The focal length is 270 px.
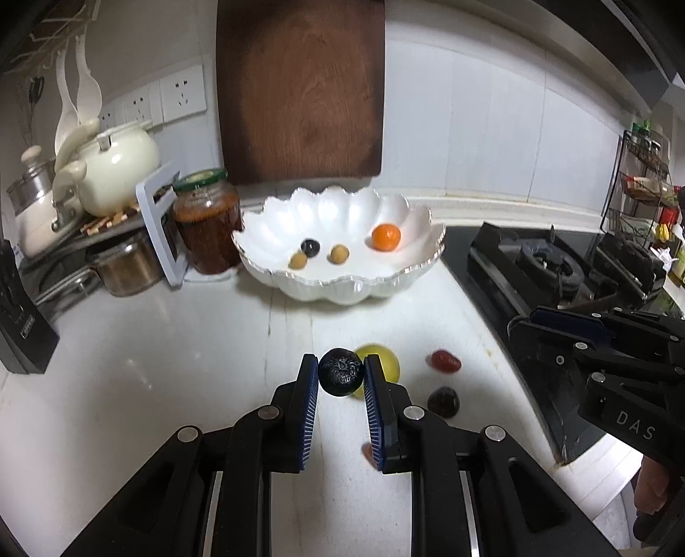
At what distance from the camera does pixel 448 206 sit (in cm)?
52.1

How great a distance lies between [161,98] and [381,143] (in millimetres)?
401

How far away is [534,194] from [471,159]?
0.758 feet

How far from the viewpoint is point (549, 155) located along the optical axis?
1.541ft

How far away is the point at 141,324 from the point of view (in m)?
0.293

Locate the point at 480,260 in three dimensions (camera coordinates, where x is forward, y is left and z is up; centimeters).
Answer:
(38.4, -21.6, 3.1)

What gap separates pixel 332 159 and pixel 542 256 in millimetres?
376

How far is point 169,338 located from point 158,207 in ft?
0.565

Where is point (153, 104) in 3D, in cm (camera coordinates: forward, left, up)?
(31.3, 33.0, 31.4)

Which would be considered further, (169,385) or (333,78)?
(333,78)

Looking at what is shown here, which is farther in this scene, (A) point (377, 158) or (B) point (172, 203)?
(A) point (377, 158)

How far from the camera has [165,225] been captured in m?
0.312

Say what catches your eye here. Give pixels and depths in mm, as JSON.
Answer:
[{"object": "wrinkled round black fruit", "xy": [340, 373], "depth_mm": 114}, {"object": "white desk", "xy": [168, 346], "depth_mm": 267}, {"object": "scalloped white bowl", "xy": [344, 285], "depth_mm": 254}]

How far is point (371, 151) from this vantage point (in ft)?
1.371

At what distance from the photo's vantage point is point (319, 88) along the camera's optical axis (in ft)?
1.135

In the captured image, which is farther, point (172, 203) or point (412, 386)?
point (172, 203)

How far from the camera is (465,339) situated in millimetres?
275

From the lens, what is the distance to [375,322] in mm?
301
